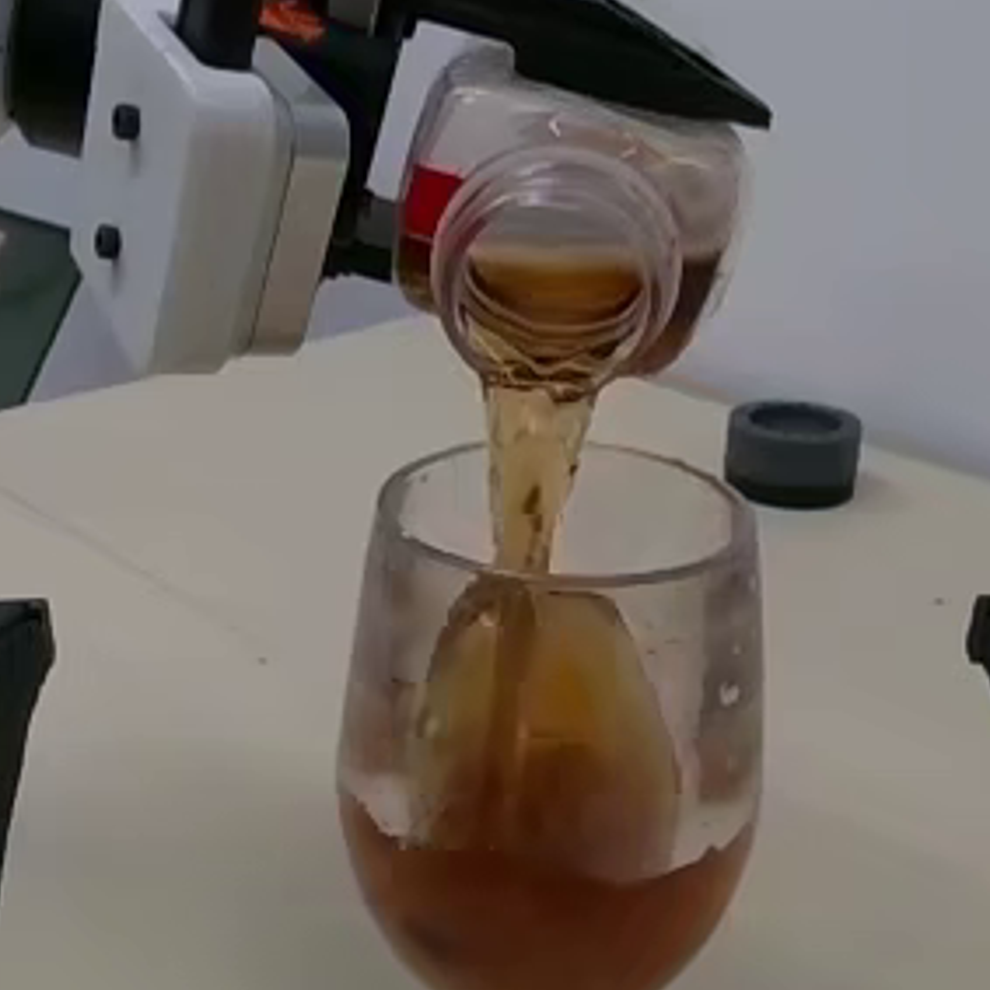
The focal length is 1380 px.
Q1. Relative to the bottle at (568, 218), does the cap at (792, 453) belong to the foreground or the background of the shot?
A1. the background

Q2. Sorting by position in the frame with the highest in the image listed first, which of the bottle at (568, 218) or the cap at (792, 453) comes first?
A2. the bottle

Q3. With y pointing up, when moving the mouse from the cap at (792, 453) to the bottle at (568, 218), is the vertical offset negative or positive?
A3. positive

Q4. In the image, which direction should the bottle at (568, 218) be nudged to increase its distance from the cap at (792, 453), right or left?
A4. left

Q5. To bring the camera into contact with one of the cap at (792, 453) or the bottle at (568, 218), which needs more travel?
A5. the cap

